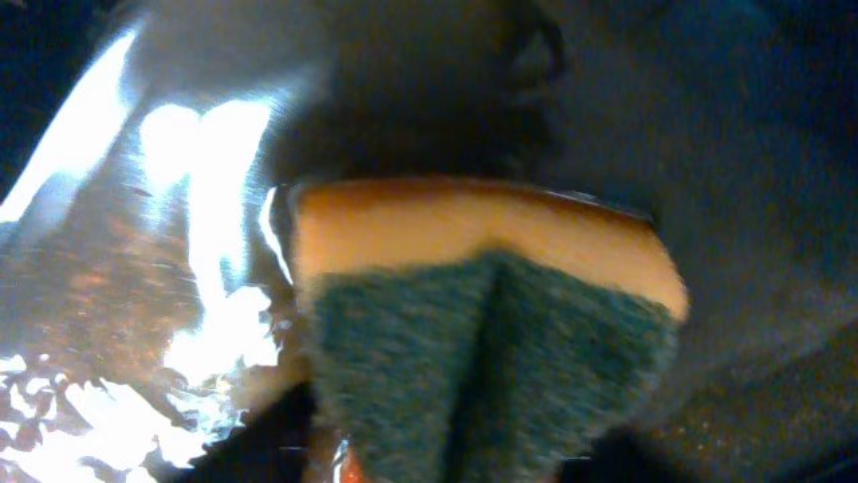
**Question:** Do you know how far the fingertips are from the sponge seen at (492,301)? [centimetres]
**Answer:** 4.6 centimetres.

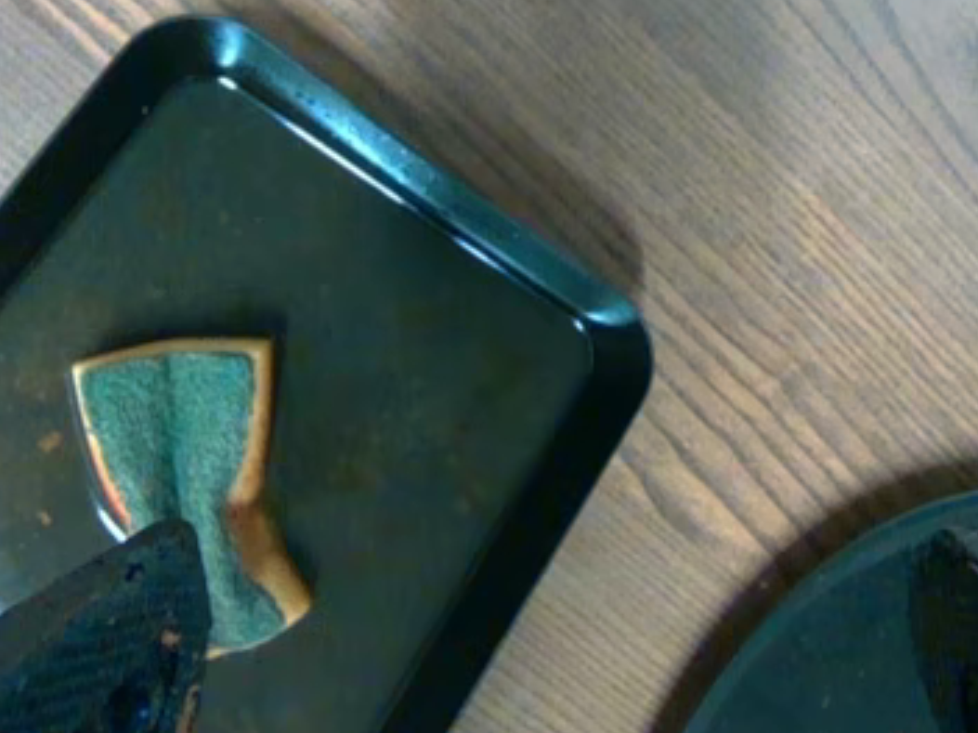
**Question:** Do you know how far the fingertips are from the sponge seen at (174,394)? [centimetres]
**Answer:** 19.5 centimetres.

